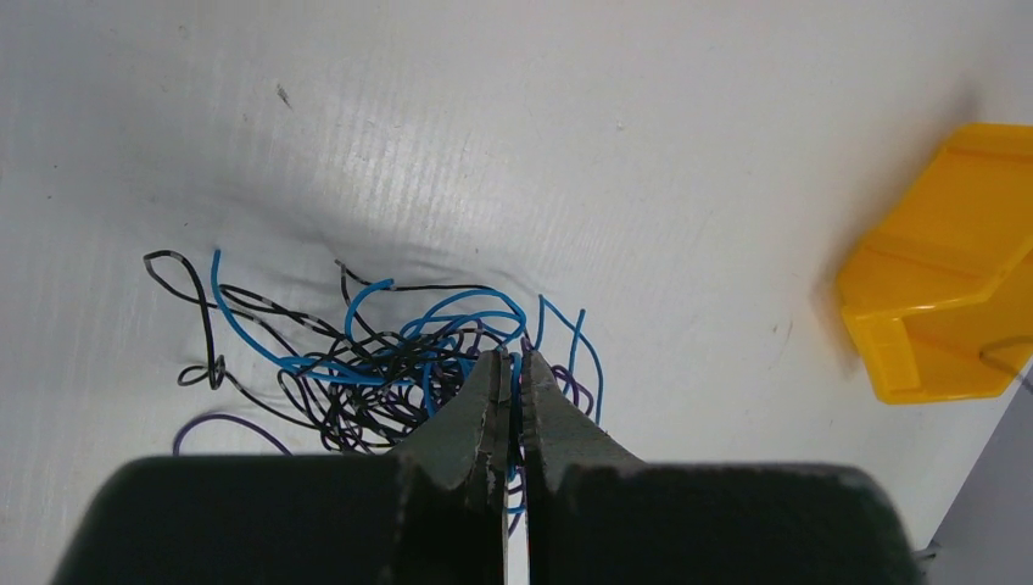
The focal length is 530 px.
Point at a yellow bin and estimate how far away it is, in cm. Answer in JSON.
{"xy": [934, 280], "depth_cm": 29.9}
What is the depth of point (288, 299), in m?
0.186
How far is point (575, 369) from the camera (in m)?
0.262
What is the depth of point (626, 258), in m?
0.254
